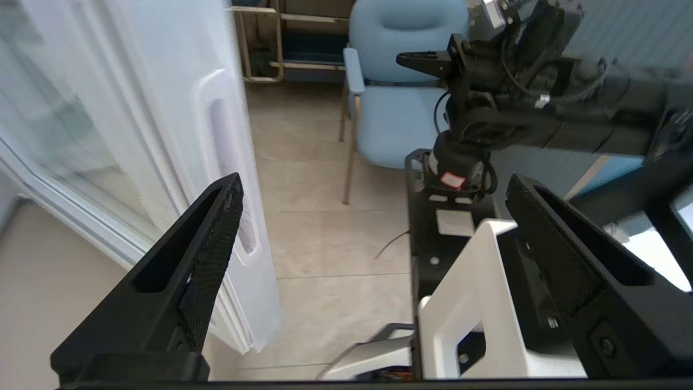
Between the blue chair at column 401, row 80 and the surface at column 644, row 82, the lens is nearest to the surface at column 644, row 82.
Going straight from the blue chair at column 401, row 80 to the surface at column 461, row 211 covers 119.1 cm.
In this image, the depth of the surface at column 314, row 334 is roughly 126.4 cm.
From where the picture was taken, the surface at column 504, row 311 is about 25.2 cm away.
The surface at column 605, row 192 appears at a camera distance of 24.3 cm.
